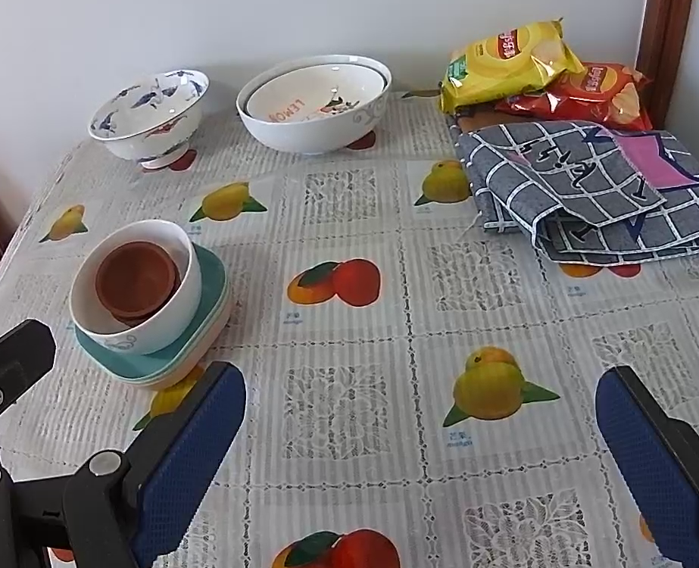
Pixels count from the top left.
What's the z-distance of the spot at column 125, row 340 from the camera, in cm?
Its depth is about 32.3 centimeters.
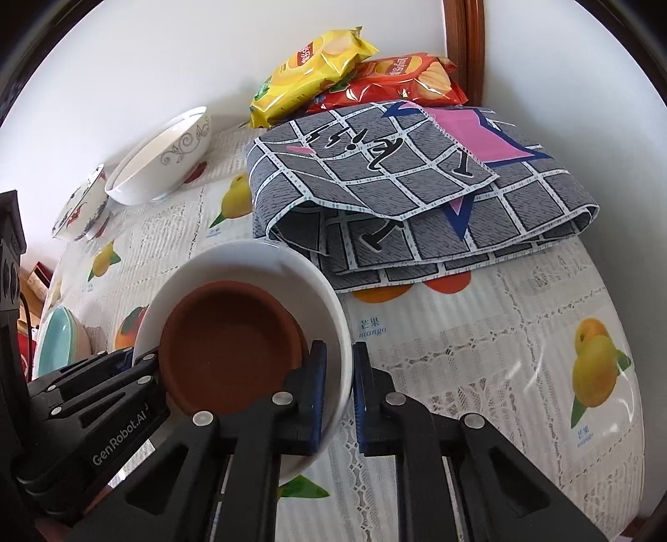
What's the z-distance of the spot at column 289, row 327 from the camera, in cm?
Its depth is about 11.3 centimeters.
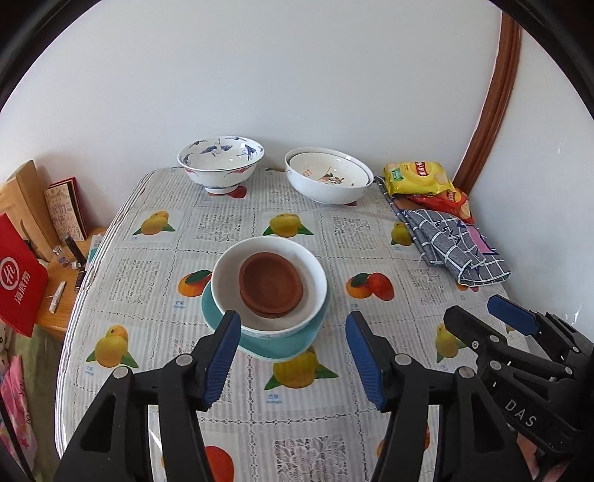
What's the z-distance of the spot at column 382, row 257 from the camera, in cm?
Its depth is about 39.0 centimeters.
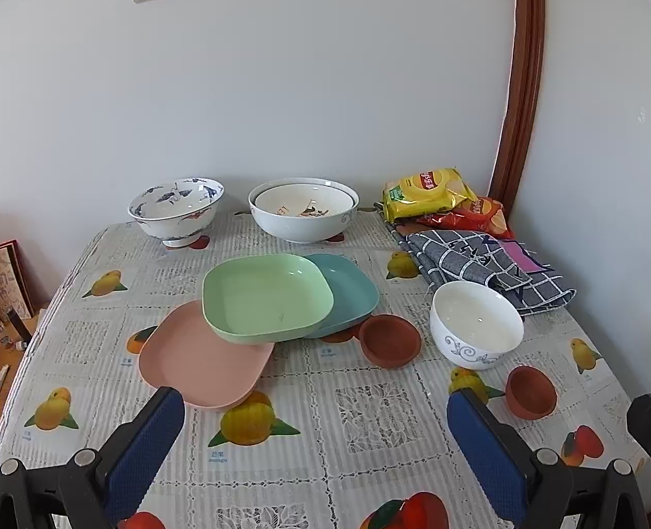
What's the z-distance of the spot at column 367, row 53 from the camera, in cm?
Its depth is about 53.6 centimeters.
